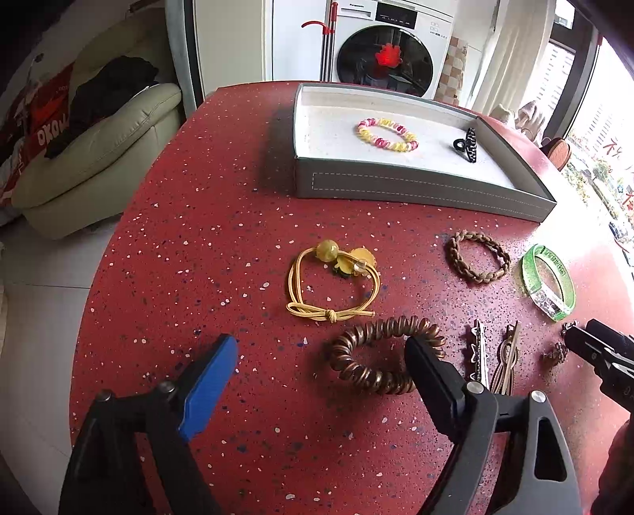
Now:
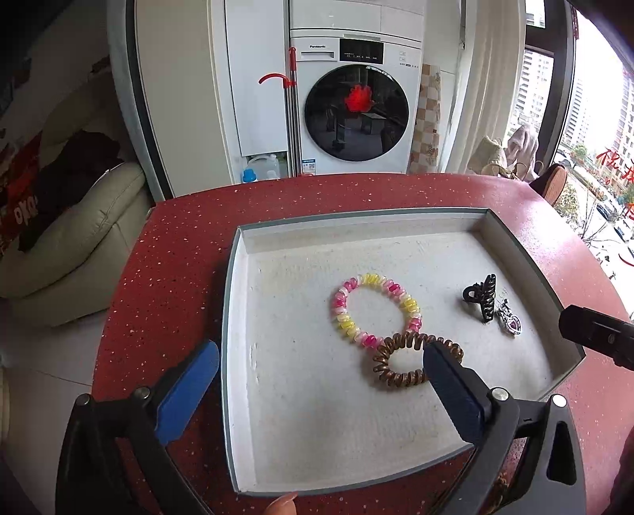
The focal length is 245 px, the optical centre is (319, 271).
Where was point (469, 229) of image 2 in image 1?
[463, 127]
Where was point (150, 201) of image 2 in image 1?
[181, 118]
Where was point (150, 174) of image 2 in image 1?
[189, 93]
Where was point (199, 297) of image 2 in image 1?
[262, 120]
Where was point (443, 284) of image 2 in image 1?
[438, 139]
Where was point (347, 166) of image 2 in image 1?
hidden
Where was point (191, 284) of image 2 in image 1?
[255, 116]
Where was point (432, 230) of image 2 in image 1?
[433, 118]
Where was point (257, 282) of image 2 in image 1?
[308, 114]
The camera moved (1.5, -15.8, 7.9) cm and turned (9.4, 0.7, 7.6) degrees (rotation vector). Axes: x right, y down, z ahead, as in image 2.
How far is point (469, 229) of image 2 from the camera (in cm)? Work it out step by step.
Match in image 1: (463, 127)
Lens distortion: too large to triangulate
Estimated depth ≈ 25.7 cm
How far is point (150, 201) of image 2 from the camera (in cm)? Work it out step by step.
Match in image 1: (181, 118)
Lens distortion: too large to triangulate
Estimated depth ≈ 83.7 cm
